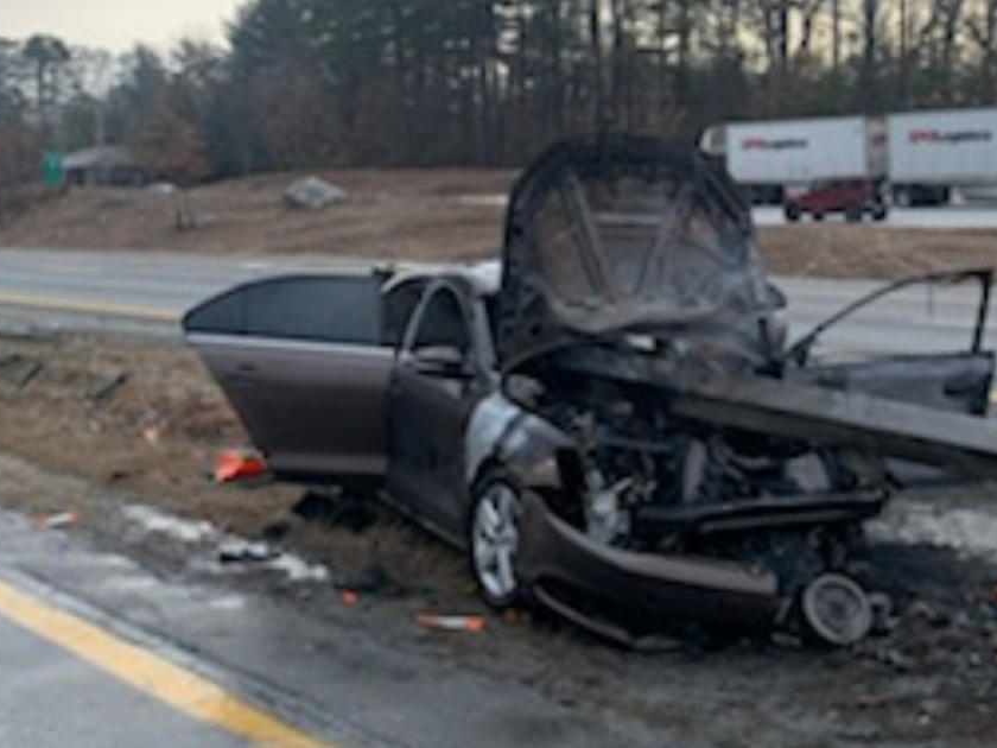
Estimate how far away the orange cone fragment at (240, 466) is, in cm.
971.1
